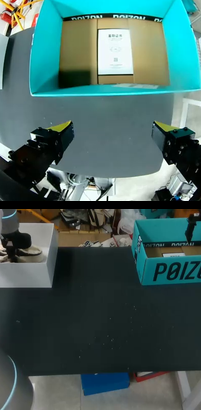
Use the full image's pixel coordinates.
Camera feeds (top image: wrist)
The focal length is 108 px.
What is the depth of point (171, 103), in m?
0.352
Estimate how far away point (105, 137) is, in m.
0.351
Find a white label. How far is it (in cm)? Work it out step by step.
Position in the image: (114, 51)
Edge pixels: (97, 52), (131, 52)
Span in pixels = 131 - 97 = 34 px
True span ~ 11.2 cm
Distance = focal length * true span / span in pixels = 108 * 11.2 / 34 = 35.6 cm
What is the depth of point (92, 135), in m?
0.350
